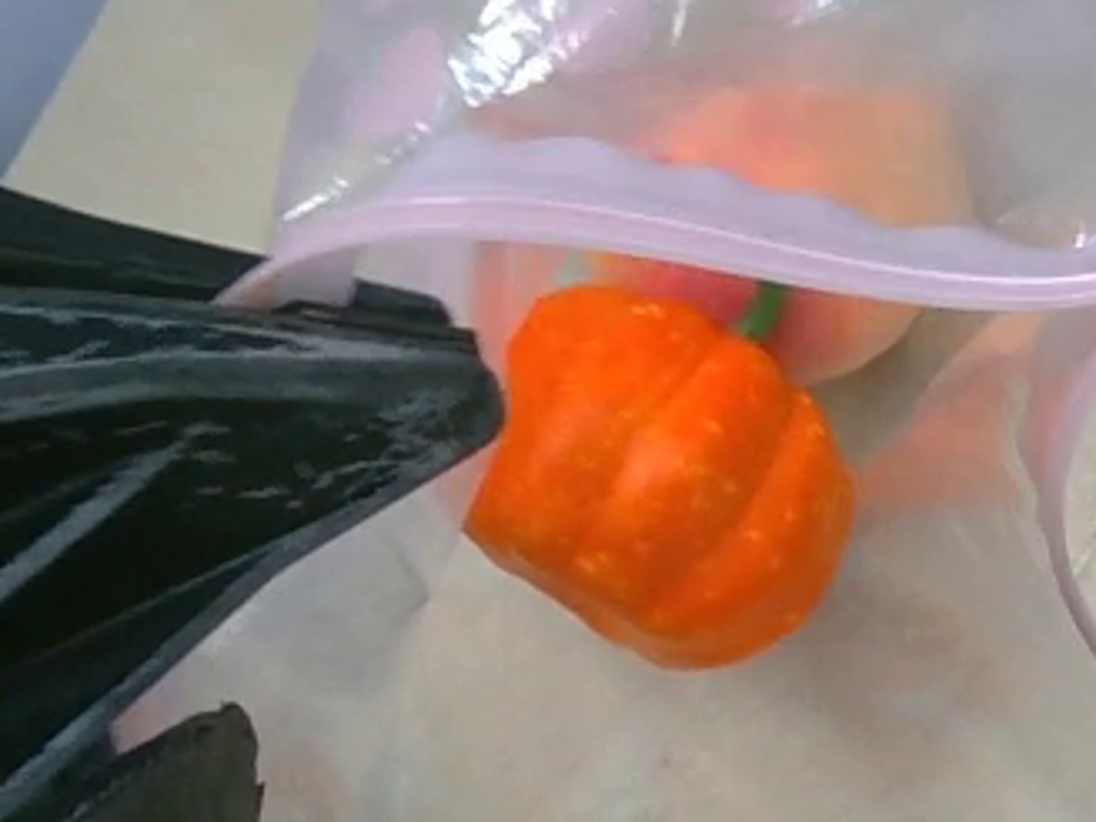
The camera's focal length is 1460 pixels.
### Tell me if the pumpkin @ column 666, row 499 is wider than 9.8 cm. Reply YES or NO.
NO

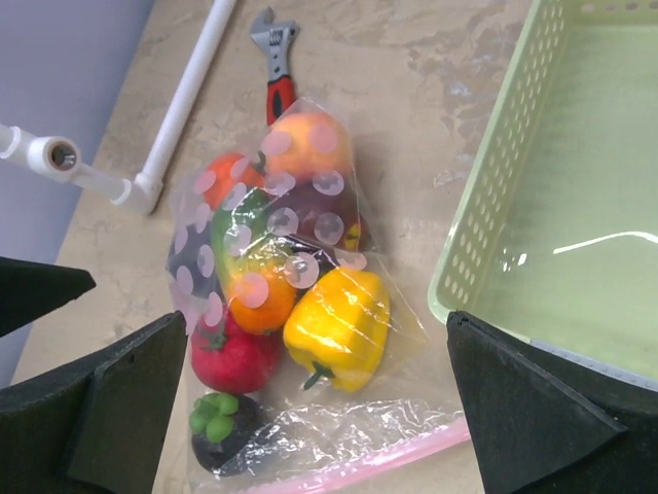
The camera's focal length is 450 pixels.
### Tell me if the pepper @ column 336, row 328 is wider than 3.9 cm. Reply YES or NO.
YES

